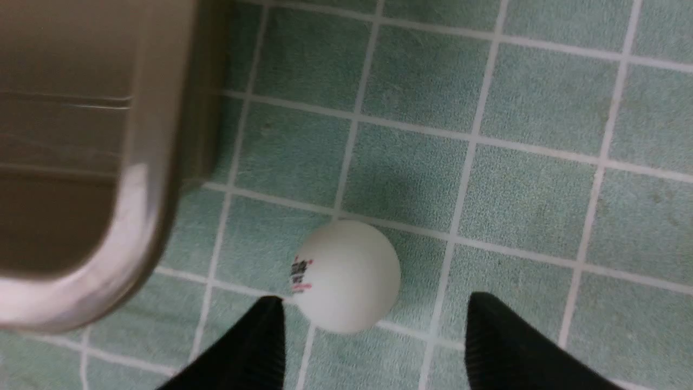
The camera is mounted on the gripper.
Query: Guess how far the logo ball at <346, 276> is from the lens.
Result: 6.7 inches
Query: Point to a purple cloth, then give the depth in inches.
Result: no purple cloth in view
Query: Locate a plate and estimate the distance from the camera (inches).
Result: not in this picture
